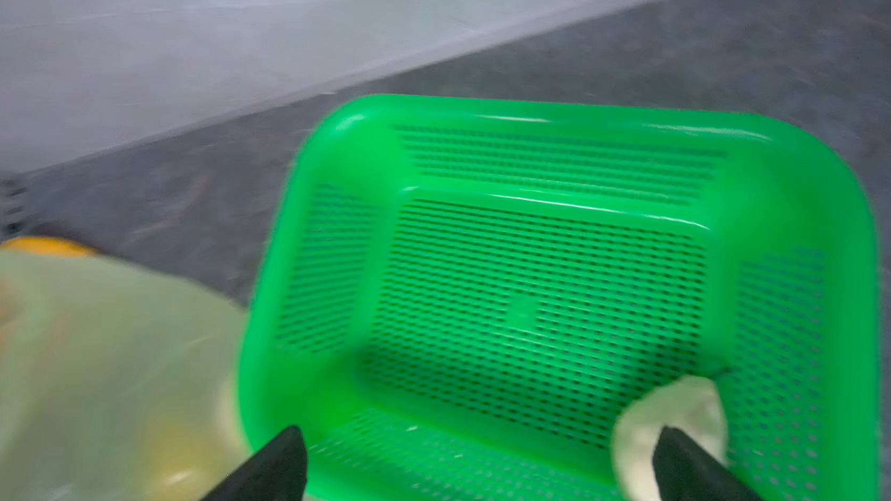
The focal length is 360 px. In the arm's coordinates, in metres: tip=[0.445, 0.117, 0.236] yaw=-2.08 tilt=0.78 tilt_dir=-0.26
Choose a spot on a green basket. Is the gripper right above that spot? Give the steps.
Green basket: at (521, 260)
Spot straight below the gripper: (551, 381)
Error right in the picture ≈ -0.023 m
Error up in the picture ≈ 0.097 m
Picture right, in the arm's axes = (cos(yaw), sin(yaw)) = (cos(-2.08), sin(-2.08)) = (-0.487, -0.873)
Picture up, in the arm's axes = (-sin(yaw), cos(yaw)) = (0.873, -0.487)
Move = error right · picture right + error up · picture up = -0.023 · (-0.487, -0.873) + 0.097 · (0.873, -0.487) = (0.096, -0.027) m
Goal = tip + move = (0.445, 0.117) + (0.096, -0.027) = (0.541, 0.090) m
Length of the move = √(0.096² + (-0.027)²) = 0.100 m
Lined up (within 0.02 m)? 0.100 ≥ 0.02, so no
